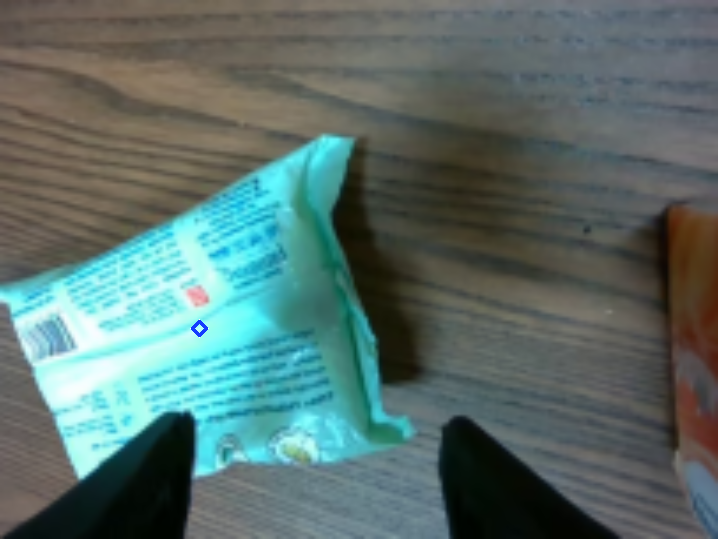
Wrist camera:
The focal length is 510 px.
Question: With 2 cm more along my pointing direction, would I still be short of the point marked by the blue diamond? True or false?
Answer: true

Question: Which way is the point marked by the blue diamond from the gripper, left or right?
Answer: left

